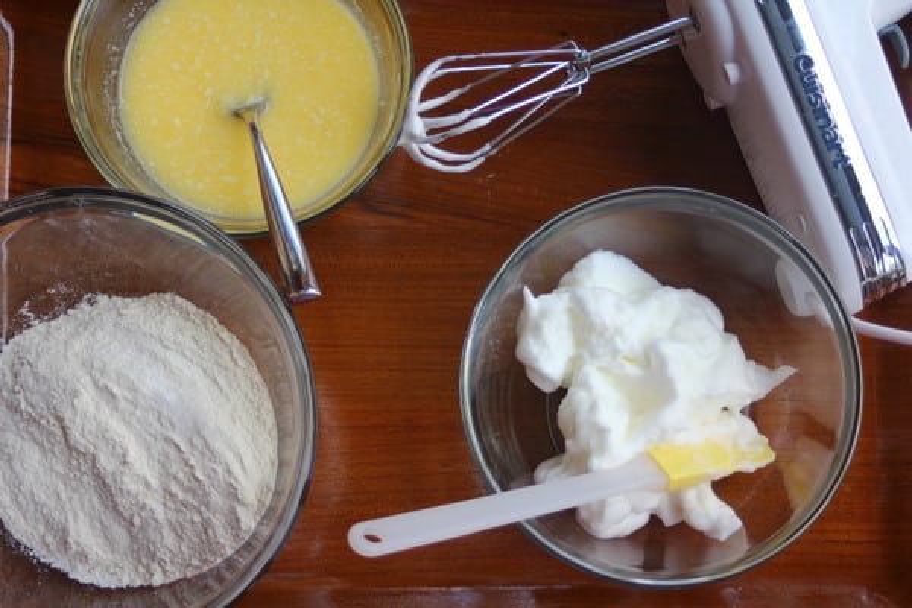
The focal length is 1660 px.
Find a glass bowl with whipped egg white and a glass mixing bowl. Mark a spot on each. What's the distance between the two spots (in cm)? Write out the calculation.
Glass bowl with whipped egg white: pixel (665, 379), depth ~ 90.8 cm
Glass mixing bowl: pixel (750, 313), depth ~ 97.8 cm
Gap across the image ~ 6.9 cm
Depth gap = 97.8 - 90.8 = 7.0 cm
Distance = sqrt(gap across the image**2 + depth gap**2) = sqrt(6.9**2 + 7.0**2) = 9.8 cm
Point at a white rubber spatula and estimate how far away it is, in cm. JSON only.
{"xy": [555, 496], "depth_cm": 88.1}
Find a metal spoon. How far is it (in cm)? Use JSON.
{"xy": [280, 215], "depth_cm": 93.0}
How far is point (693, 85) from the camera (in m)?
1.013
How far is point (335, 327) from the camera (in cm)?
98.8
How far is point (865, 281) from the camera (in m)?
0.939
